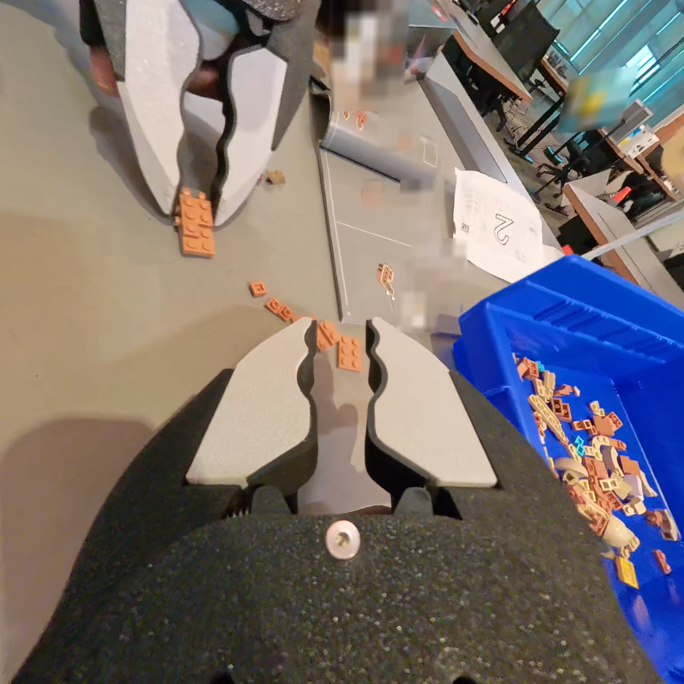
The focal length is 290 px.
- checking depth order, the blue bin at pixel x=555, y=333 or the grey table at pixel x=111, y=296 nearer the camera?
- The grey table
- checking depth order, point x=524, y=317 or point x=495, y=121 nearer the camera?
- Point x=524, y=317
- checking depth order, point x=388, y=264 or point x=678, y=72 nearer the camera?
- Point x=388, y=264
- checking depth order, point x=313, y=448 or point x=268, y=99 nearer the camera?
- Point x=313, y=448
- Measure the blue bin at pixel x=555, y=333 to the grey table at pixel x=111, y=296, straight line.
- About 30.7cm
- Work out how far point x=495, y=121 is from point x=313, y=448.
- About 566.6cm
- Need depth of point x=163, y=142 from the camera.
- About 13.9cm
